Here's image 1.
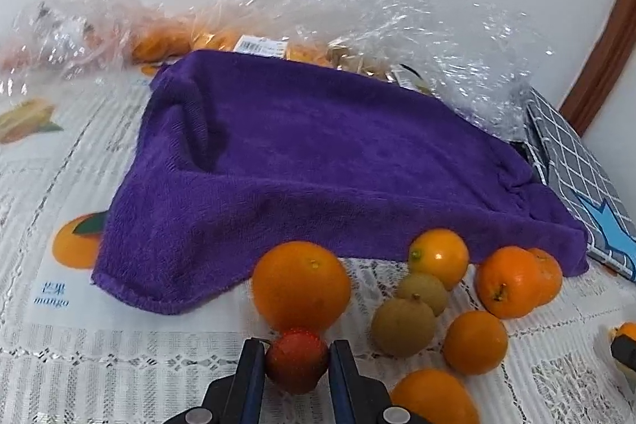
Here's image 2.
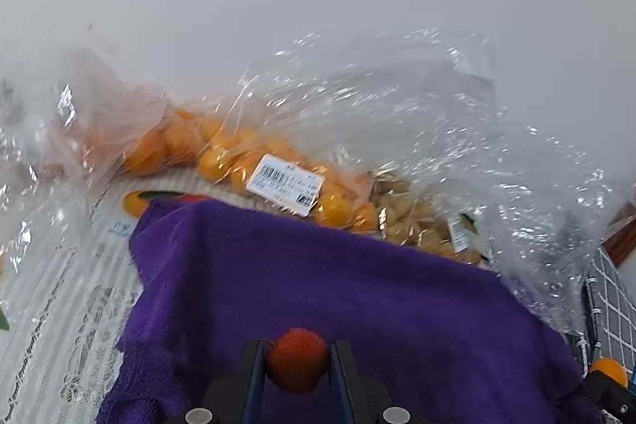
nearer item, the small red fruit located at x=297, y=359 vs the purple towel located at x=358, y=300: small red fruit
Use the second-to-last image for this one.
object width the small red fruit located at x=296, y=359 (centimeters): 2.0
